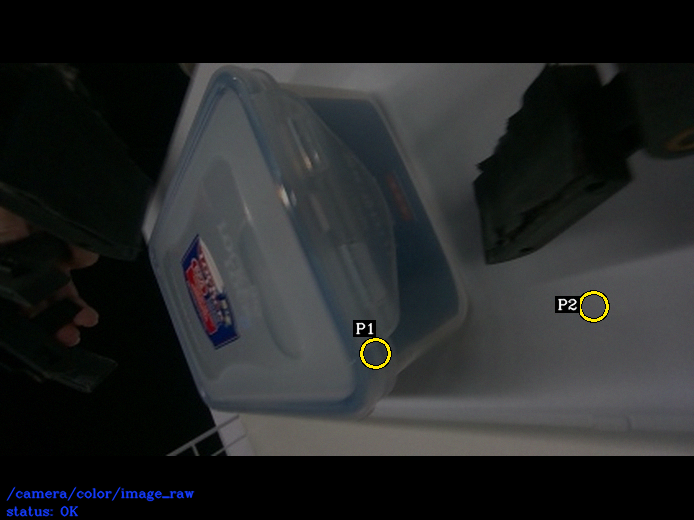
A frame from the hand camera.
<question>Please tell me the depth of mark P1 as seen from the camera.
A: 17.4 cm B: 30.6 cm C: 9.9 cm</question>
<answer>C</answer>
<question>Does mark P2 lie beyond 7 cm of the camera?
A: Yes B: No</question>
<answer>A</answer>
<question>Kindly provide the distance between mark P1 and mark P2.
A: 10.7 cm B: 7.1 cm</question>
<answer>B</answer>
